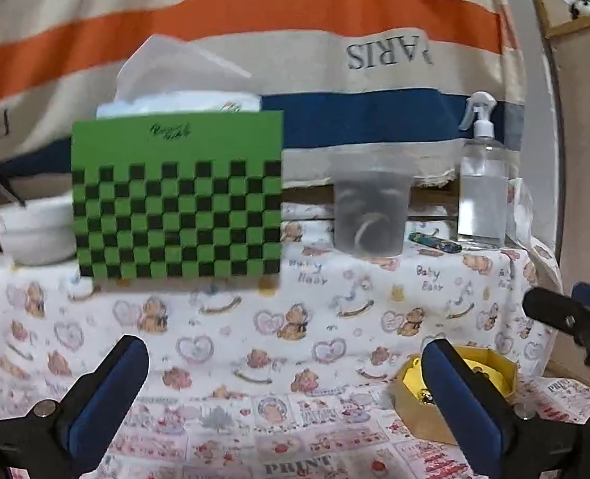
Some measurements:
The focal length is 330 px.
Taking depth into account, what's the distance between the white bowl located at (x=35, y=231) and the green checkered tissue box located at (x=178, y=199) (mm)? About 147mm
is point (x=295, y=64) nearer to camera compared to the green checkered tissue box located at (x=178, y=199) No
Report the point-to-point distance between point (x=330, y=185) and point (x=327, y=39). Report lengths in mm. About 185mm
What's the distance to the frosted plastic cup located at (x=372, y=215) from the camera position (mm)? About 323mm
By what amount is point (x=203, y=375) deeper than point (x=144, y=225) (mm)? About 56mm
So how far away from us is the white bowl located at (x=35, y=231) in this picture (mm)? About 225mm
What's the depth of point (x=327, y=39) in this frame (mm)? About 334mm
